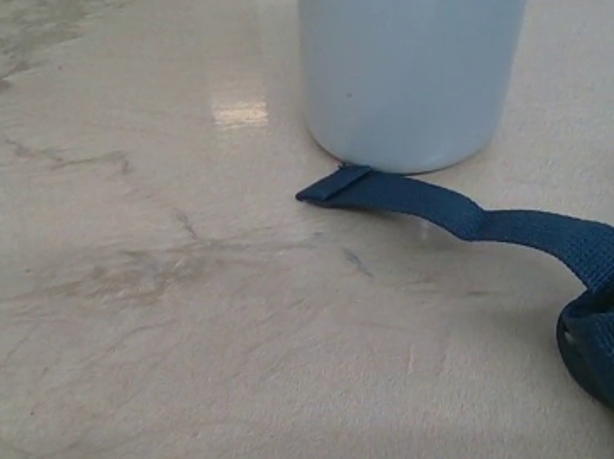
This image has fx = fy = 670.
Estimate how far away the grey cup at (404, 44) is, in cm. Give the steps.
Physical size ≈ 7.3 cm
Endpoints: (299, 44), (516, 44)
Size in pixels = 516 − 299 = 217 px
Distance from the camera = focal length × physical size ÷ size in pixels = 670 × 7.3 ÷ 217 = 22.5 cm
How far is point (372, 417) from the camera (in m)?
0.186
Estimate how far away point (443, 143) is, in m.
0.238
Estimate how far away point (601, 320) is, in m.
0.162
